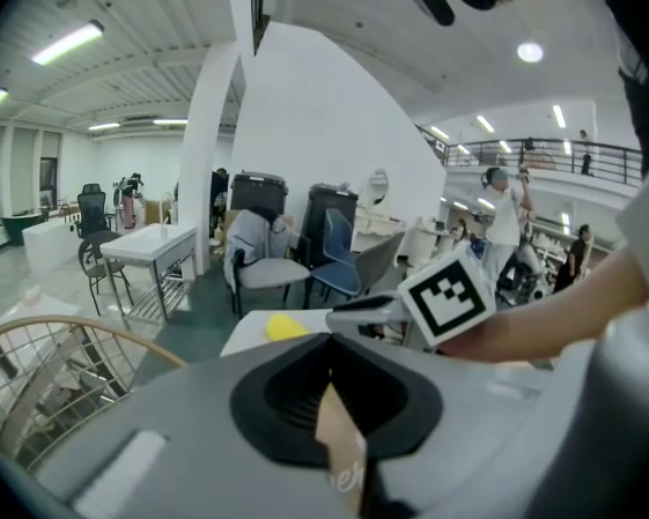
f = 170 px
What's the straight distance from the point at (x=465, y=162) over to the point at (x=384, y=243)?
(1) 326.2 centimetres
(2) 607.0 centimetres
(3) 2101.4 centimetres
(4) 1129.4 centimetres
(2)
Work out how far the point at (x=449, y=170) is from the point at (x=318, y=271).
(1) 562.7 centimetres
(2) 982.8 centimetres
(1)
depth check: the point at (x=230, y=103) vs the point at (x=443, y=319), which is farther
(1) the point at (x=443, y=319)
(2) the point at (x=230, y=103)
(2)
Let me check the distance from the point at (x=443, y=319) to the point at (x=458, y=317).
1.3 centimetres.
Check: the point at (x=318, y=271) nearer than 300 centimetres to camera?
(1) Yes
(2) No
(1)
